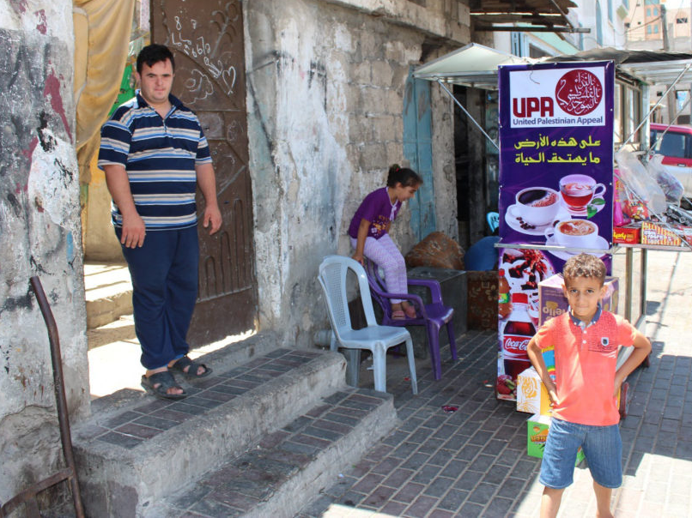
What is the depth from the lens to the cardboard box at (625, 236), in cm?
466.8
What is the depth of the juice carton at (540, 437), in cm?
387.3
